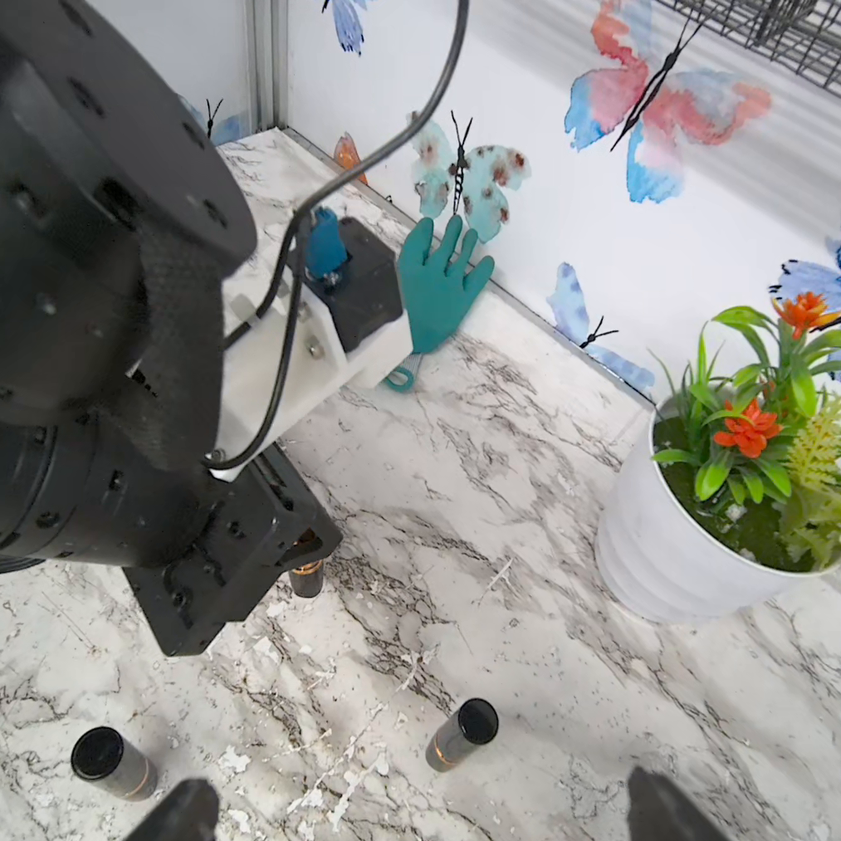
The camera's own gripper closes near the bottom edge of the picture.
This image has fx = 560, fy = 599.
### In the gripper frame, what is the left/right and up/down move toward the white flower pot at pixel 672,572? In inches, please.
6.1 right, then 3.8 down

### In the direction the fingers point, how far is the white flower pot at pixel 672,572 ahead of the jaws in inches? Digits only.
8.5

